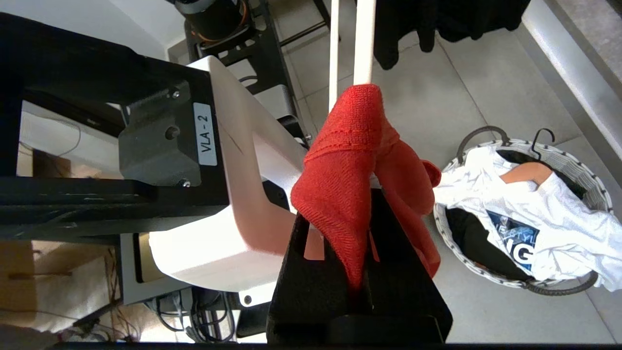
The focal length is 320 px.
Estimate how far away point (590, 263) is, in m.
0.640
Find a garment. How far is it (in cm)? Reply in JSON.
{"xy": [463, 18], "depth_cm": 65.3}
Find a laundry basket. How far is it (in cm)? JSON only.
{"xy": [558, 158], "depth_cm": 76.2}
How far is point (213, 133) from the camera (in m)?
0.188
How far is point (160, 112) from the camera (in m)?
0.189
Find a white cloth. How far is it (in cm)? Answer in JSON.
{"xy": [560, 237], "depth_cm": 67.0}
